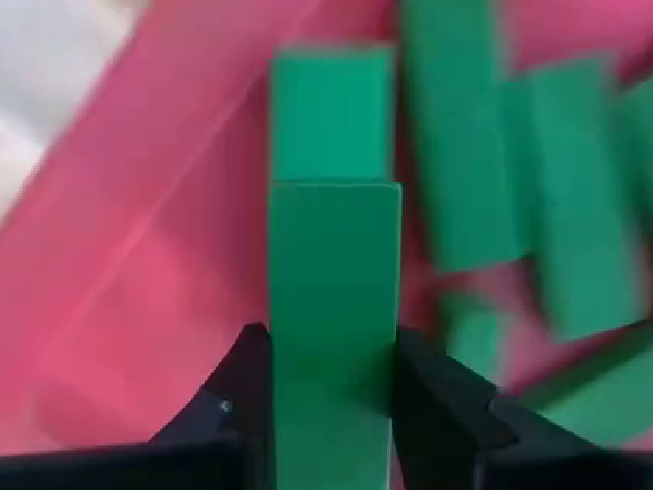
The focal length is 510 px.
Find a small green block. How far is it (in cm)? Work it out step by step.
Pixel: (647, 378)
Endpoints: (605, 351), (647, 430)
Span in the image = sqrt((647 - 605)^2 + (430 - 351)^2) = 89 px
True span ≈ 2.6 cm
Distance = focal length * true span / span in the image = 510 * 2.6 / 89 = 14.9 cm
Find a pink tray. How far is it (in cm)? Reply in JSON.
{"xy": [108, 294], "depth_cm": 15.6}
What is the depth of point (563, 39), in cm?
14.1
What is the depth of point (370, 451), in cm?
9.7
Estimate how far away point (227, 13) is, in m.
0.140
